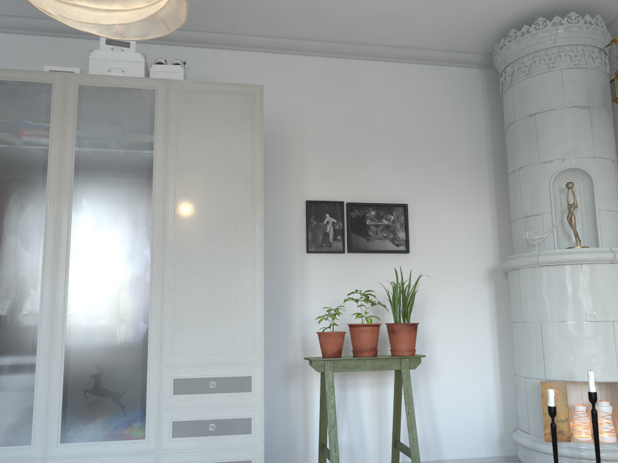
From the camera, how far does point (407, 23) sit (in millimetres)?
3369

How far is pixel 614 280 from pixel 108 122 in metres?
4.71

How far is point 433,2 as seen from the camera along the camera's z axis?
3149mm

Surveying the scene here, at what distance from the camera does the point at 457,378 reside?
3.48 meters

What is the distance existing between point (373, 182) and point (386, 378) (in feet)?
4.18

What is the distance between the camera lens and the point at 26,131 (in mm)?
5388

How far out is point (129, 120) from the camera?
5.73 metres

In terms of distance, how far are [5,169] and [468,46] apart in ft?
15.0

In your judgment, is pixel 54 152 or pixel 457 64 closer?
pixel 54 152

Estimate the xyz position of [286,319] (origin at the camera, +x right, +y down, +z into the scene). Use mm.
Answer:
(-138, 487, 3343)

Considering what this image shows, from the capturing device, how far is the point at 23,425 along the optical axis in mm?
4525

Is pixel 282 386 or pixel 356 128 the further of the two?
pixel 356 128

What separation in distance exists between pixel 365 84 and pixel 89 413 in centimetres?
344

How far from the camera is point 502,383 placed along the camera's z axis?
3.53 meters

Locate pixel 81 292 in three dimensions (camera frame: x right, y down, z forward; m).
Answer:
(-2.04, 0.46, 4.80)

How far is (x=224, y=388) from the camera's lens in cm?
250

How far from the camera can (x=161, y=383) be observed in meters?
2.45

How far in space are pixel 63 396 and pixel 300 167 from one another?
126 inches

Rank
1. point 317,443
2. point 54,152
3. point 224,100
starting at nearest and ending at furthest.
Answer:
point 54,152 < point 224,100 < point 317,443

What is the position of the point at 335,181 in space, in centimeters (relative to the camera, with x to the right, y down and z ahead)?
(18, -39, 353)

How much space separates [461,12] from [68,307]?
4.15m

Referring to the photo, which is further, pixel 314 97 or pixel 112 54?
pixel 314 97

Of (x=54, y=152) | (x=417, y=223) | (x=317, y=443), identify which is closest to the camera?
(x=54, y=152)
